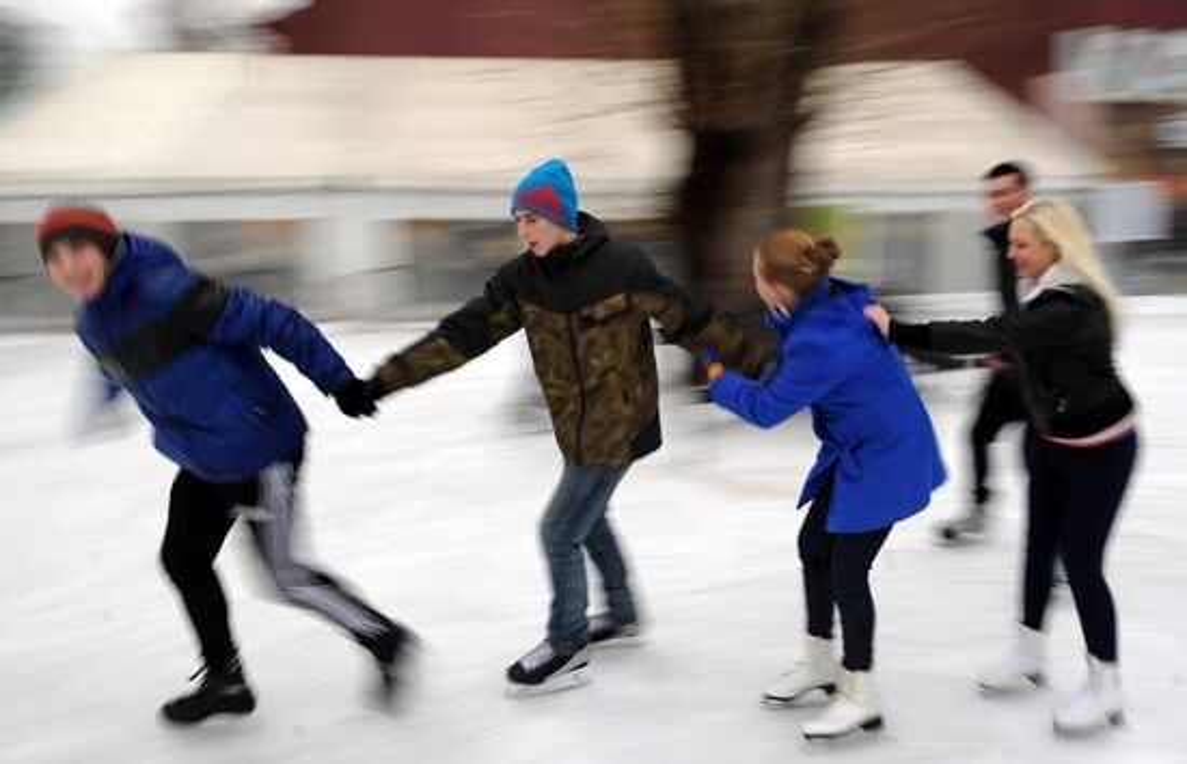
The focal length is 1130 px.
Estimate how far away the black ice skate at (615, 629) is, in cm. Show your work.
Opposite edges: (589, 631), (641, 627)
Physical size: about 15.8 cm
Apparent size = sqrt((641 - 589)^2 + (631 - 627)^2) = 52 px
Distance = focal length * physical size / apparent size = 1130 * 15.8 / 52 = 343.3 cm
